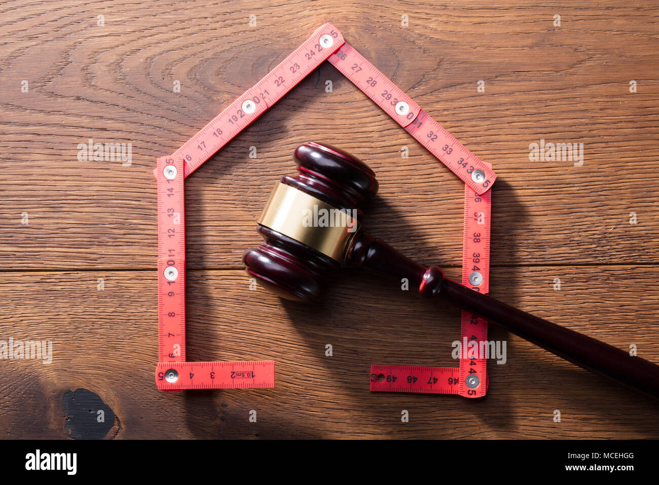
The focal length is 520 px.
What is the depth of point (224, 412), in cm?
25.8
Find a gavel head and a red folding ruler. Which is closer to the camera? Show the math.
Gavel head: at (311, 221), depth ~ 22.8 cm
Red folding ruler: at (233, 126), depth ~ 25.8 cm
Comparison: 22.8 < 25.8
Answer: gavel head
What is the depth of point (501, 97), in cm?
25.9
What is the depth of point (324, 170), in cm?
22.8
